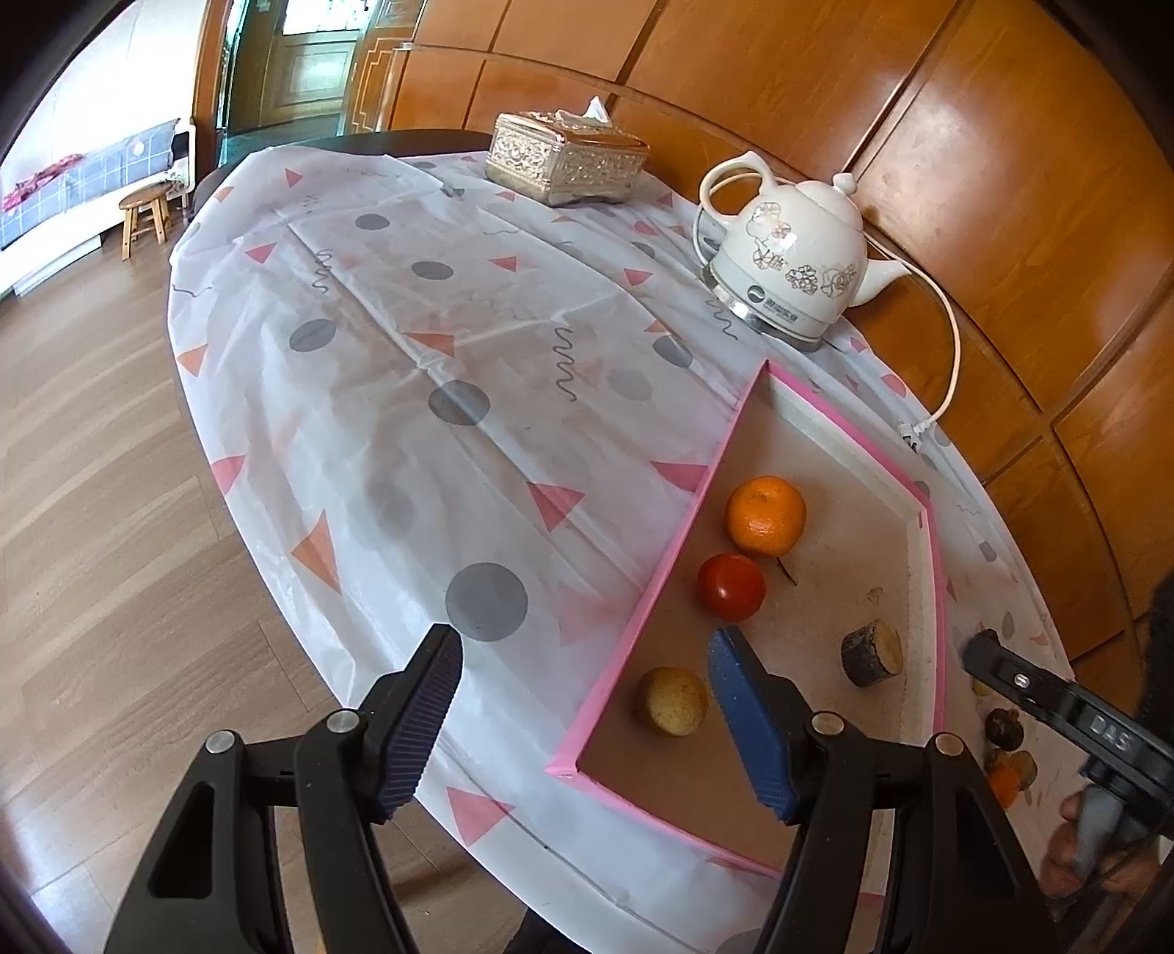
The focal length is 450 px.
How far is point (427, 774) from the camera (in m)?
0.144
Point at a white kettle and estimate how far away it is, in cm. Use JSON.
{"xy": [792, 260], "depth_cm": 33.8}
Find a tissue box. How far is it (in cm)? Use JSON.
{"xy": [560, 157], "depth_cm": 36.6}
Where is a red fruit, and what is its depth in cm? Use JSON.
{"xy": [731, 584], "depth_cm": 17.7}
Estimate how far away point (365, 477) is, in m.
0.175
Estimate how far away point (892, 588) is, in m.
0.253
